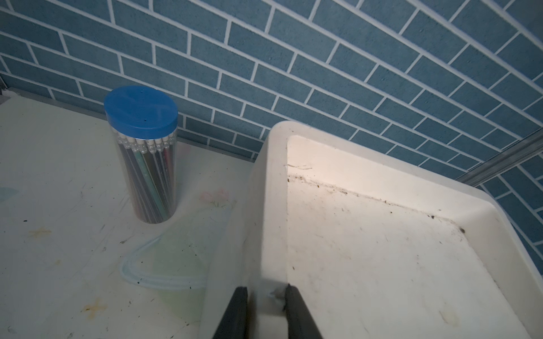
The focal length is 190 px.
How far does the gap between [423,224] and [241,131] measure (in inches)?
15.24

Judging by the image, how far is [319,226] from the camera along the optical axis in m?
0.140

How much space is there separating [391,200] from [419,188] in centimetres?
2.4

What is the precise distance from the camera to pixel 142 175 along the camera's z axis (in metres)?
0.240

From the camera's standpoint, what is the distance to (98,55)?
35.4 centimetres

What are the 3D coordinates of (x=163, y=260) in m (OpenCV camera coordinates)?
(-0.165, 0.119, 0.308)

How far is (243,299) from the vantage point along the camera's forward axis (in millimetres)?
83

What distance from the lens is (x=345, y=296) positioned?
11.9cm

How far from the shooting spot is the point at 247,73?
36.9cm

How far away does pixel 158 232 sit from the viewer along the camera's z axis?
1.074 feet

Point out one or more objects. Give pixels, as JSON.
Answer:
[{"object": "clear pencil tube", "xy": [144, 164]}]

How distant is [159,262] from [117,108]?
0.222m

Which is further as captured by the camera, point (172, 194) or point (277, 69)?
point (277, 69)

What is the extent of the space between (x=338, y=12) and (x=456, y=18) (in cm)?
18.6

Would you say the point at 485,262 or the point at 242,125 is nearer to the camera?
the point at 485,262

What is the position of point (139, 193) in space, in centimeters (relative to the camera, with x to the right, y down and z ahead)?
(-17.9, 1.5, 26.9)

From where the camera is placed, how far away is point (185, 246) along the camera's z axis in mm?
331

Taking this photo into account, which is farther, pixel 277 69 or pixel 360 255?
pixel 277 69
